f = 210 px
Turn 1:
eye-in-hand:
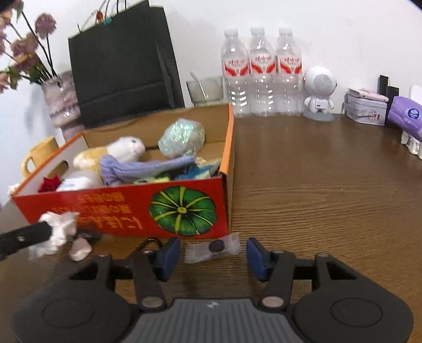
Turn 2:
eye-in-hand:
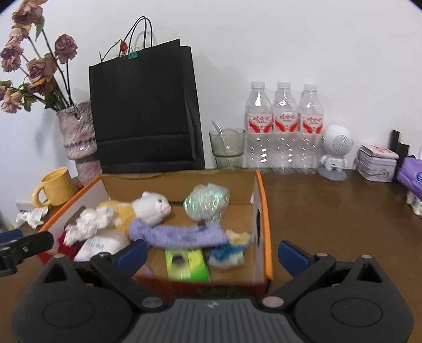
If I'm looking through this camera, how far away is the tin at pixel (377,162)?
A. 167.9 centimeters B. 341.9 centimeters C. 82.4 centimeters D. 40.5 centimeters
D
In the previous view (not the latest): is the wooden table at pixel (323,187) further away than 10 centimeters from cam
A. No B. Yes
B
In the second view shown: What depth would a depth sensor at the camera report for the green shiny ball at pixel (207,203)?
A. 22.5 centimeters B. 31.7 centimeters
B
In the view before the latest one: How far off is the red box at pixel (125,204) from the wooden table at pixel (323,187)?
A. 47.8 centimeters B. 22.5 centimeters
B
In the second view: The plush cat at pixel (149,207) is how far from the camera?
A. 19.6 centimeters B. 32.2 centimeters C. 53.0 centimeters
B
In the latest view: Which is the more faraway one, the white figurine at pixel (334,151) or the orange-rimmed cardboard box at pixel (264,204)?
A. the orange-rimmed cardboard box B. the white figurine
B
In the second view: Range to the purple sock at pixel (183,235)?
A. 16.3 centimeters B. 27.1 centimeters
B
